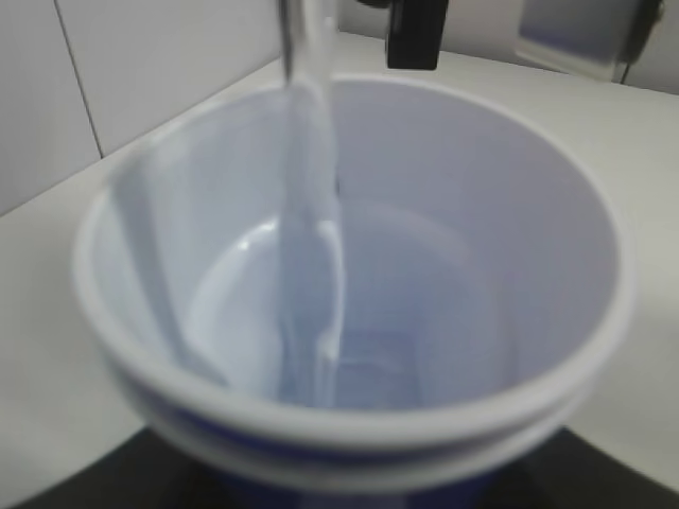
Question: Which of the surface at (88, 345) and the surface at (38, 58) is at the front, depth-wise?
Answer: the surface at (88, 345)

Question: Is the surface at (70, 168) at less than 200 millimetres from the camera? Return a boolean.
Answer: false

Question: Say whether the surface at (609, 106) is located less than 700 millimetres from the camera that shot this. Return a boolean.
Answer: true

